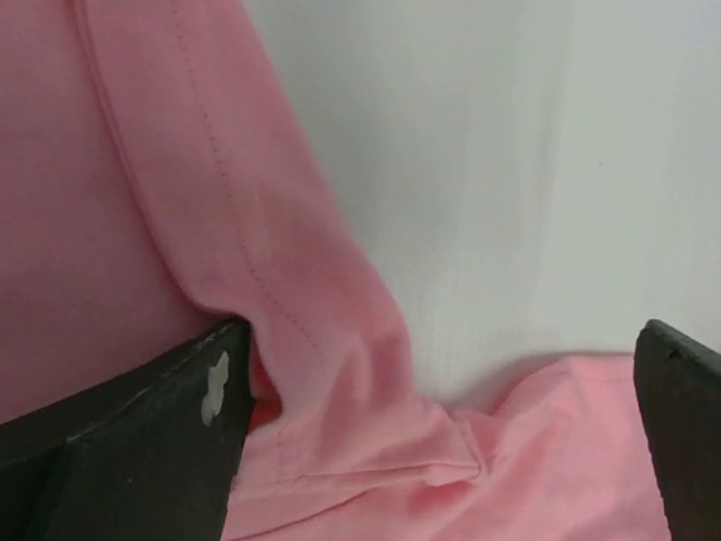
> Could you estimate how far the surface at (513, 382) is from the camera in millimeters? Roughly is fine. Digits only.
232
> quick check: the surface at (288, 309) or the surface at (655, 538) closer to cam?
surface at (288, 309)
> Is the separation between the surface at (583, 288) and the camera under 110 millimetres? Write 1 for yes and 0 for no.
0
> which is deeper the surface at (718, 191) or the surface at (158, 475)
surface at (718, 191)
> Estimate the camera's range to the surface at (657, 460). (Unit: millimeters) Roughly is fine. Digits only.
126
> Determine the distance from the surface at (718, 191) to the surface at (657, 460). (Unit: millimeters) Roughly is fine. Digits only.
239
